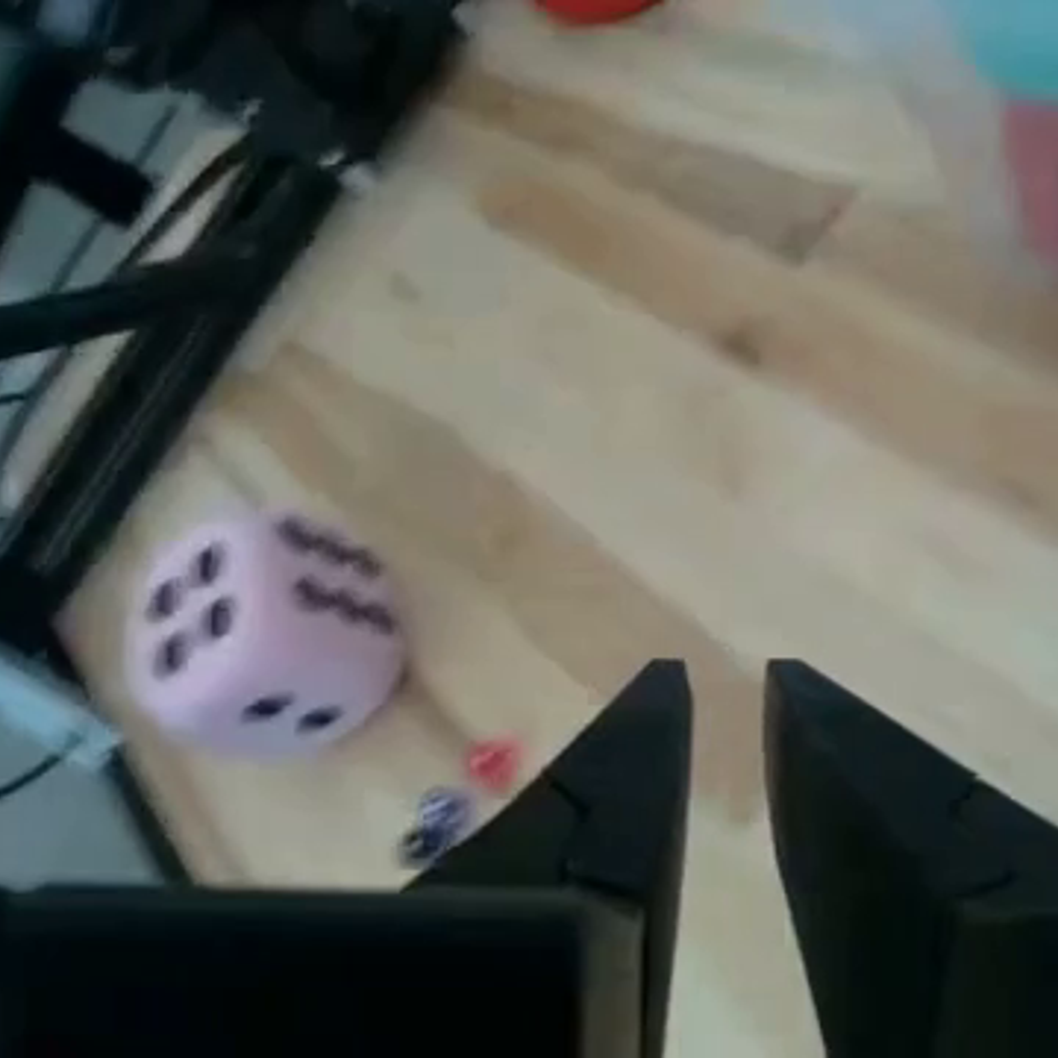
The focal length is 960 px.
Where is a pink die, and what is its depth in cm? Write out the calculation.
Location: (265, 656)
Edge pixels: (127, 634), (398, 634)
Size in pixels = 398 − 127 = 271 px
Real size ≈ 10.4 cm
Distance from the camera = focal length × real size ÷ size in pixels = 960 × 10.4 ÷ 271 = 36.8 cm
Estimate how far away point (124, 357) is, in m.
0.557
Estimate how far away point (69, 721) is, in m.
0.487
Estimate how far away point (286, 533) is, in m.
0.373
